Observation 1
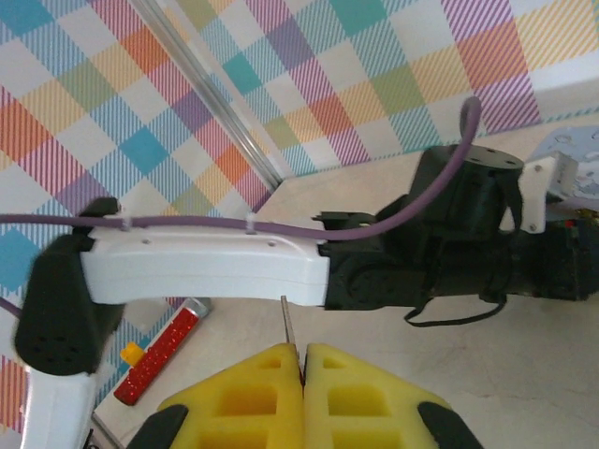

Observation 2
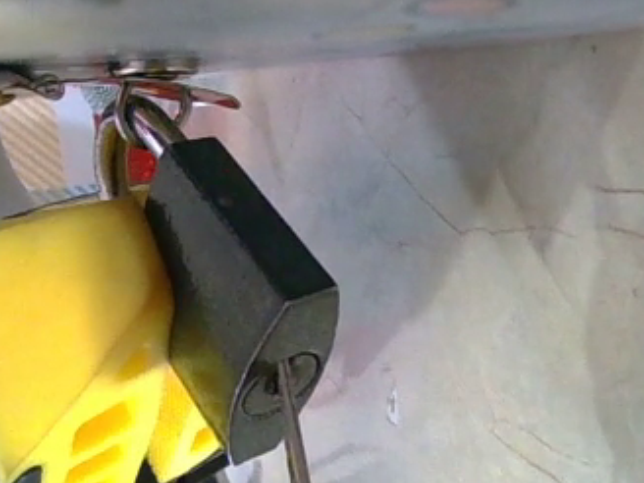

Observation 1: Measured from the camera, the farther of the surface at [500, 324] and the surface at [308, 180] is the surface at [308, 180].
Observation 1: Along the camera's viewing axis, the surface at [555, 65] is 55.2 cm out.
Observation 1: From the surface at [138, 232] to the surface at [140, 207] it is 62.3 cm.
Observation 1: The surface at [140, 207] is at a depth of 85.1 cm.
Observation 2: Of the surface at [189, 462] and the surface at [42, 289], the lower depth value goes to the surface at [42, 289].
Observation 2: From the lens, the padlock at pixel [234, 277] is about 10.2 cm away.
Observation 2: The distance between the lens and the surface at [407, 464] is 15.9 cm.
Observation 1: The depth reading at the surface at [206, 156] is 97.5 cm.
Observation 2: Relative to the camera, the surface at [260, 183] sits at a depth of 25.5 cm.
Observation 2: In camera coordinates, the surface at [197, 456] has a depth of 14.7 cm.
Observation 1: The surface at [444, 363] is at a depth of 38.3 cm.
